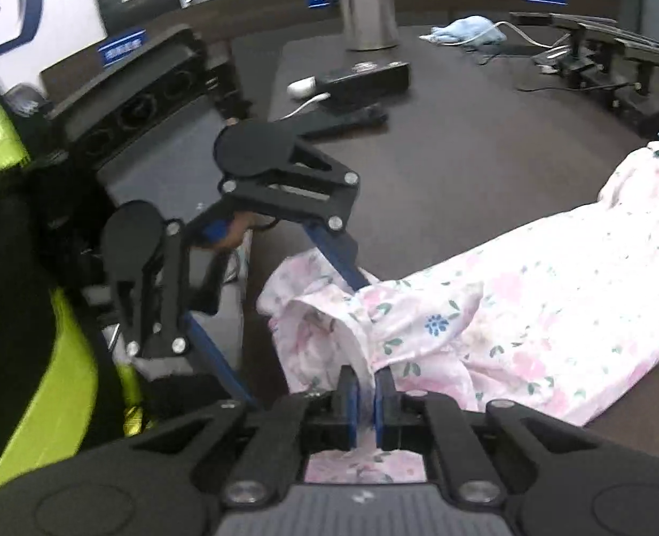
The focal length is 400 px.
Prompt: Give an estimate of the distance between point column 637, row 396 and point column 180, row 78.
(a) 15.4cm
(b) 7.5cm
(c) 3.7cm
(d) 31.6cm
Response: d

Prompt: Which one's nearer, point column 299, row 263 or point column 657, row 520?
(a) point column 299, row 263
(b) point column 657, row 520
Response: b

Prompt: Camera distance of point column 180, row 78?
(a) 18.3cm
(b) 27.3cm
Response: a

